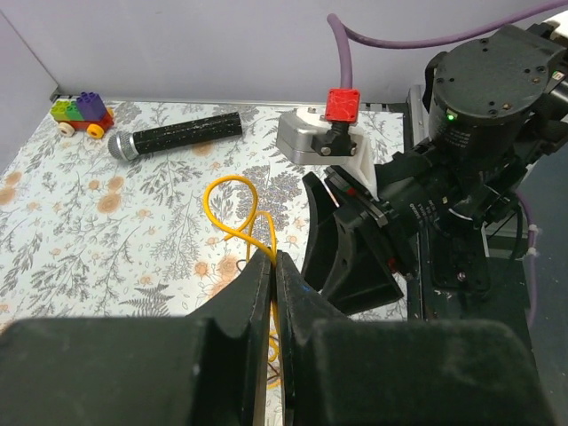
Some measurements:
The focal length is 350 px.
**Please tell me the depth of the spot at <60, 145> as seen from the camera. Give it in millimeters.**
654 millimeters

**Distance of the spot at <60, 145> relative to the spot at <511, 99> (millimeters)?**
717 millimeters

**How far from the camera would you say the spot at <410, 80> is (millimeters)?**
630 millimeters

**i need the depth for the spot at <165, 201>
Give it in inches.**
22.1 inches

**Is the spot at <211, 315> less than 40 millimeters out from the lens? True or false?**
false

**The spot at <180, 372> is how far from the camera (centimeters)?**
3.1 centimeters

